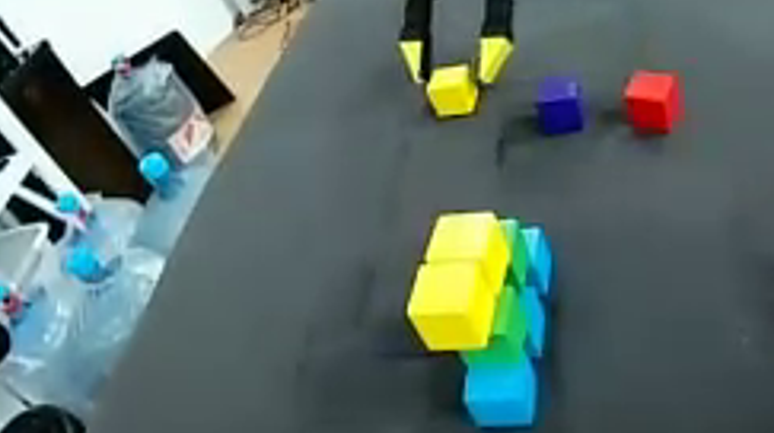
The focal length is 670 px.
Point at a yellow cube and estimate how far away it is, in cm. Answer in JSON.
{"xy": [447, 300], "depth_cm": 30.5}
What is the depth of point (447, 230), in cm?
33.3
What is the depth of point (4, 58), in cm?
173.5
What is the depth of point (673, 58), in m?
0.491
